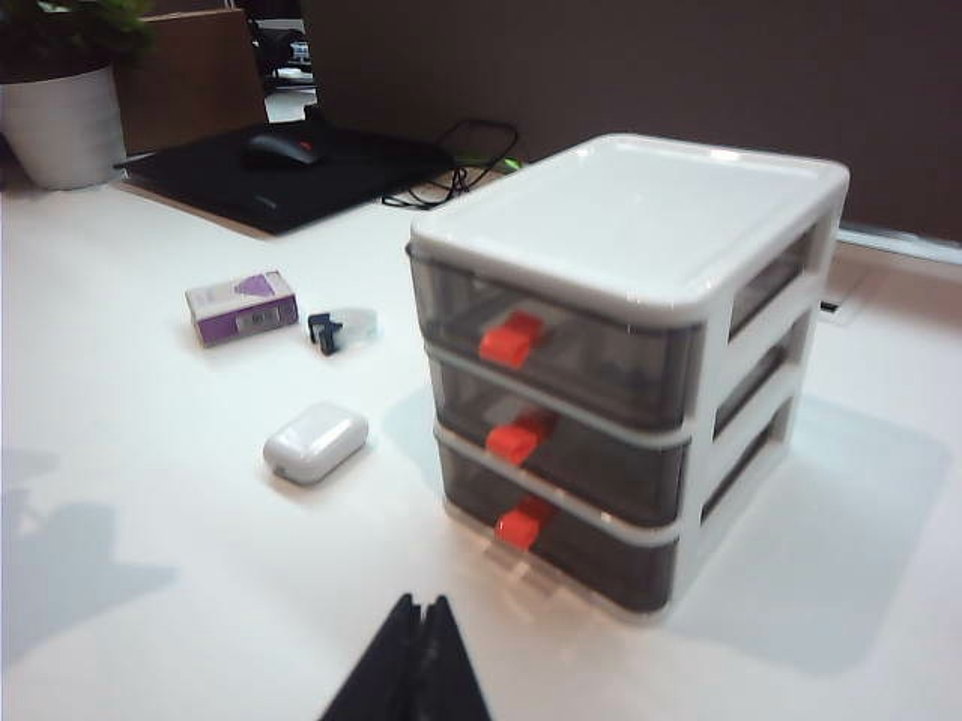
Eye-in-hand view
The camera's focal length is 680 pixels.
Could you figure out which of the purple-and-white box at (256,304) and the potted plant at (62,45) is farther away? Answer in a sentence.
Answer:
The potted plant is the farther one.
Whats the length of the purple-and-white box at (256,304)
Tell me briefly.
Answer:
close to 2.9 inches
